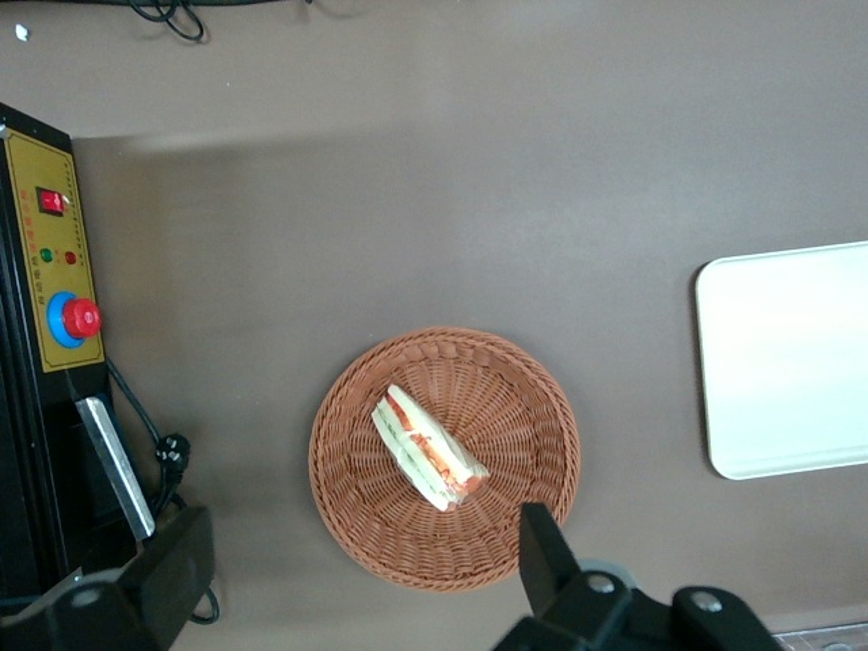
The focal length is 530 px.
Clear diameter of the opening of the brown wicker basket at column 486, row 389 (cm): 27.8
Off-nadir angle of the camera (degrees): 3
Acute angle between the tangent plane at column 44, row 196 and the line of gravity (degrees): 2
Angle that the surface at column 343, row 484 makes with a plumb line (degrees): 36
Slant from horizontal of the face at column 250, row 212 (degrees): 0
